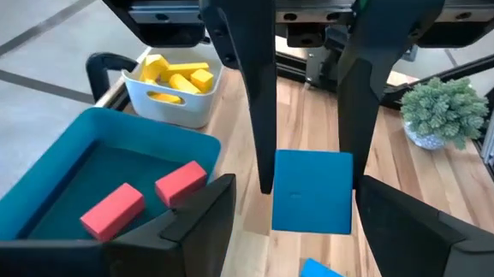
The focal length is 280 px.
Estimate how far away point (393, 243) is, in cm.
8.0
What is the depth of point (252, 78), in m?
0.13
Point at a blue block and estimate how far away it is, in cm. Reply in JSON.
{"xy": [312, 173], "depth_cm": 10.8}
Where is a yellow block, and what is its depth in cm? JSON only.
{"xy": [183, 69], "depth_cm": 50.9}
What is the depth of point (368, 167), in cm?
50.9
